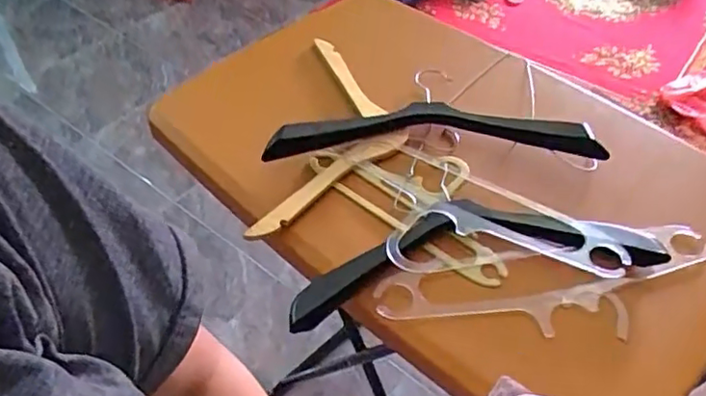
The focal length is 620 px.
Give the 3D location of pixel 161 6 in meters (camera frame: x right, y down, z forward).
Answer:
(-0.735, -0.736, 2.403)

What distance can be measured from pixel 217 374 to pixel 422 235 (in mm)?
393

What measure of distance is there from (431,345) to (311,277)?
15.4 centimetres

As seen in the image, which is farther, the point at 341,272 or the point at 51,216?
the point at 341,272

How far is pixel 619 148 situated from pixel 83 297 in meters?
0.741

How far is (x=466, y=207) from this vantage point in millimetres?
707

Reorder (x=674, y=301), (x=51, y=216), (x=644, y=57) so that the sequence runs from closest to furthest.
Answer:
1. (x=51, y=216)
2. (x=674, y=301)
3. (x=644, y=57)

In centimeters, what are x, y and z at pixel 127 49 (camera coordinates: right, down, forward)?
(-79.8, -52.6, 222.0)

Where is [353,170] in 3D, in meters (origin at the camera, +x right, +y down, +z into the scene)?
(0.000, -0.036, 0.786)

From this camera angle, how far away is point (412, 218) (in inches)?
27.91

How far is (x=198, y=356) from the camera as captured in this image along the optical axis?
35.2 centimetres

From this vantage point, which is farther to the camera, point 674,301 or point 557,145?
point 557,145

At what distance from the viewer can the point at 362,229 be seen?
720 millimetres

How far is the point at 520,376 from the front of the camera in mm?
626

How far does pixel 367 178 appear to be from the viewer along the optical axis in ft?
2.554

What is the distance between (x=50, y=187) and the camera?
0.224 metres

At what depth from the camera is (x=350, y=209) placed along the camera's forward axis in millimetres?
743

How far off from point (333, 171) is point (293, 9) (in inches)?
68.55

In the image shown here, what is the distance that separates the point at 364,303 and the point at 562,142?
1.071 ft

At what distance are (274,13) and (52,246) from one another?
227.1 centimetres

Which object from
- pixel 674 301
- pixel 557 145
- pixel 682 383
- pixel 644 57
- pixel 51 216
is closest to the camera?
pixel 51 216

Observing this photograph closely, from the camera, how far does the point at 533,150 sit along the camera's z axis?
0.783 metres

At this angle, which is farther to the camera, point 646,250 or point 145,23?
point 145,23
